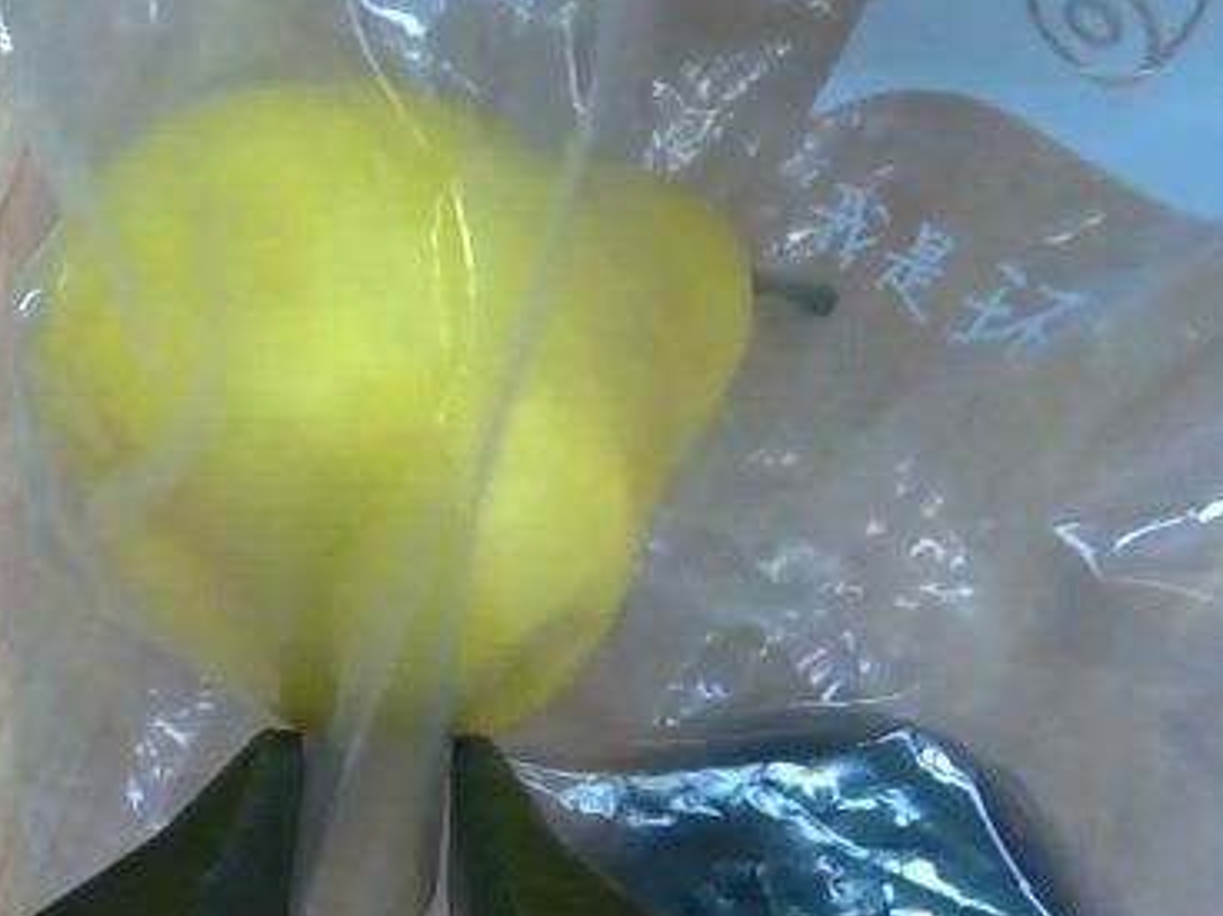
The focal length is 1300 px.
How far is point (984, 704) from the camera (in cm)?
21.0
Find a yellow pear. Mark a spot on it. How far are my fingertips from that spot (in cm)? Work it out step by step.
Where the fingertips would meet: at (373, 772), depth: about 14.9 cm
Yellow pear: at (378, 374), depth: about 14.3 cm
Forward = object depth - fingertip depth = 14.3 - 14.9 = -0.6 cm
Right of the fingertips: about 0.1 cm
Down from the fingertips: about -4.4 cm
Distance = sqrt(forward^2 + right^2 + down^2) = sqrt((-0.6)^2 + 0.1^2 + (-4.4)^2) = 4.4 cm
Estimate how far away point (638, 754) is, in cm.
19.9
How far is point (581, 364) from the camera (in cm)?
15.1
